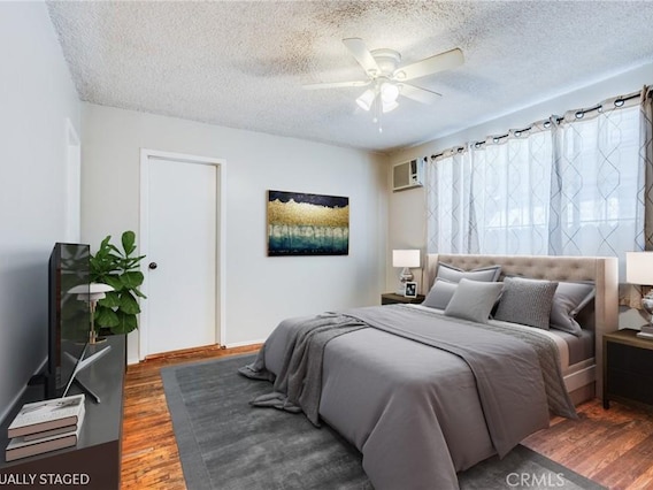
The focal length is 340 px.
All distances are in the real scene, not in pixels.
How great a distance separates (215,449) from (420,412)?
3.98 feet

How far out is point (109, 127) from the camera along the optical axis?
340cm

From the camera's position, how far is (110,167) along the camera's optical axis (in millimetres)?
3402

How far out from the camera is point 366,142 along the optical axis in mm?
4558

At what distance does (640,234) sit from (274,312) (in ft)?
11.9

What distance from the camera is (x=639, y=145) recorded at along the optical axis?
2553mm

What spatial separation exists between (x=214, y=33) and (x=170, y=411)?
102 inches

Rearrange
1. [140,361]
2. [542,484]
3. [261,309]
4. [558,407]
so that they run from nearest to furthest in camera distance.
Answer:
[542,484], [558,407], [140,361], [261,309]

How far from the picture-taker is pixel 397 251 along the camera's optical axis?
4.42 meters

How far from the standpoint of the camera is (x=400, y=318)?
2796 millimetres

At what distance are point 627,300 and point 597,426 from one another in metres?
1.08

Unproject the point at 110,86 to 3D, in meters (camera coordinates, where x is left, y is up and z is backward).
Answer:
(1.87, 1.37, -2.97)

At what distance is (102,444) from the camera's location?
118 centimetres

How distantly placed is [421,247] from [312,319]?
91.1 inches

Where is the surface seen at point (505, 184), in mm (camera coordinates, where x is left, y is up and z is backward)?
(-1878, 632, -3535)

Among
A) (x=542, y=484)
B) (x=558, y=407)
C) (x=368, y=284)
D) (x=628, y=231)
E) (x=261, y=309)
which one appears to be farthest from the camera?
(x=368, y=284)

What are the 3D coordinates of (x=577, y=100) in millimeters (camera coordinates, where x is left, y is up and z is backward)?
(-2229, 1279, -2981)

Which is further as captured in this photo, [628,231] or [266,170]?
[266,170]

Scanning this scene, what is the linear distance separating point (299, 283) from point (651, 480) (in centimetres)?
348

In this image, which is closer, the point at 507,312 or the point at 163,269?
the point at 507,312

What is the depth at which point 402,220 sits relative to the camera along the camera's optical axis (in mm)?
4872

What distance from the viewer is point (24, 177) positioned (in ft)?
5.18
